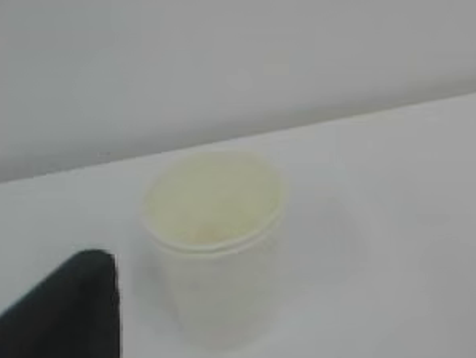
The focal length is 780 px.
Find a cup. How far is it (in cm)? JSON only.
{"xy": [213, 206], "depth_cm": 40.2}
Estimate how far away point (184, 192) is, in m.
0.397
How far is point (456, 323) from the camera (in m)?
0.413
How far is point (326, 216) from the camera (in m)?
0.477
